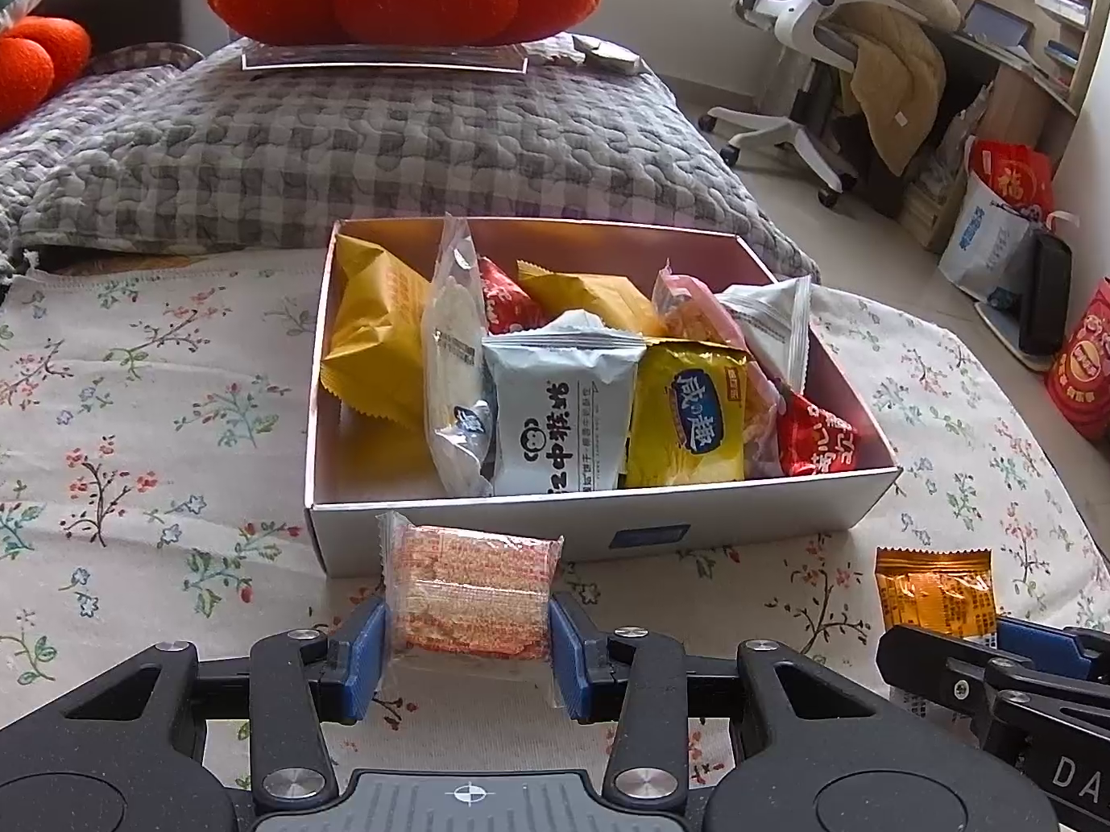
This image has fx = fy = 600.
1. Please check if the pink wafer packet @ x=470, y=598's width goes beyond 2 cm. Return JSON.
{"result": true}
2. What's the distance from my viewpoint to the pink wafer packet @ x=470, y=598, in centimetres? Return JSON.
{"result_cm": 13.9}
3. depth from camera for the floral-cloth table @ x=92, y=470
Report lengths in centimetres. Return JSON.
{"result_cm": 24.0}
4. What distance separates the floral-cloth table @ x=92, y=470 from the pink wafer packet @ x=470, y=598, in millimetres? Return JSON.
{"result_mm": 205}
